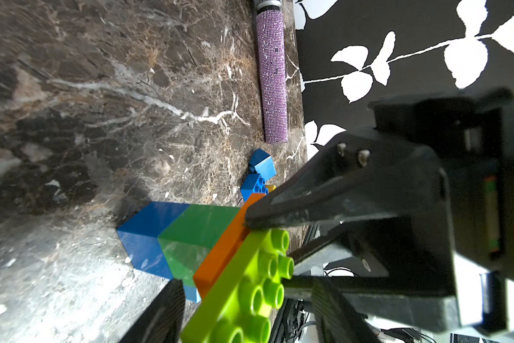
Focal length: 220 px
Input: distance left right from fingers to the toy block seen at <228, 328>?
Output: 0.2 in left to line up with the toy block seen at <228, 328>.
